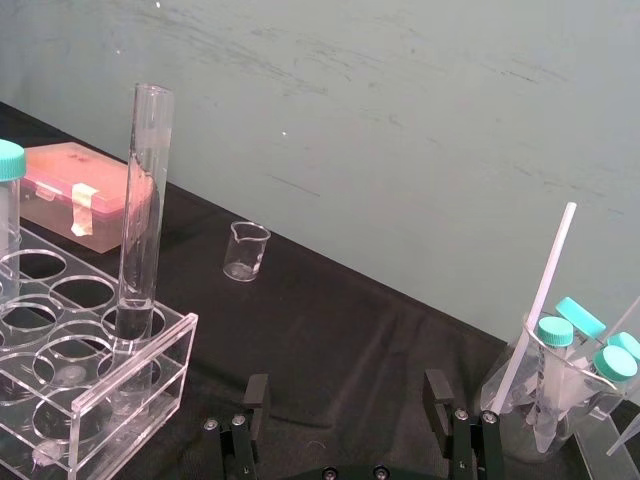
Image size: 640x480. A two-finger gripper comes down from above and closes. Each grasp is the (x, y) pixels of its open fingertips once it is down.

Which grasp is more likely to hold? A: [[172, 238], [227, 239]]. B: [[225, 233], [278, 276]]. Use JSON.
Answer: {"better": "B", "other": "slips"}

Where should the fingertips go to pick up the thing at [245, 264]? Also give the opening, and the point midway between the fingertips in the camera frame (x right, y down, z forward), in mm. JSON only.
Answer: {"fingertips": [[214, 248], [272, 263]], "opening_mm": 60, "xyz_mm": [-80, 10, 396]}

